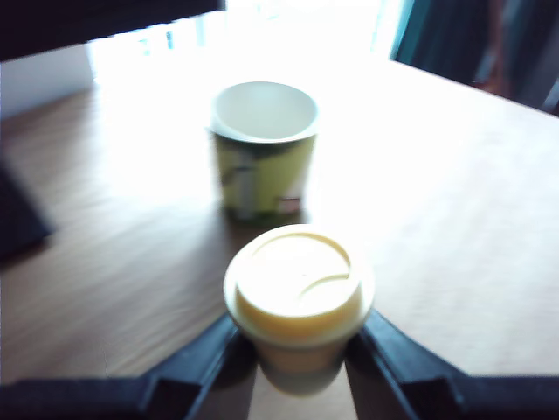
depth from camera for the cup at (264, 149)
Measure in mm. -> Estimated at 239 millimeters.
How much length does the cup at (264, 149) have? Measure in mm. -> I make the cup at (264, 149) about 100 millimeters.
How far is the cream-white capsule at (300, 298) from me, looking through this camera? Measure in mm. -> Its depth is about 88 millimeters.
How much is the width of the cup at (264, 149)? Measure in mm. -> That'd be about 63 millimeters.
So how far is the cream-white capsule at (300, 298) from the cup at (264, 149)? Measure in mm. -> Somewhere around 162 millimeters.
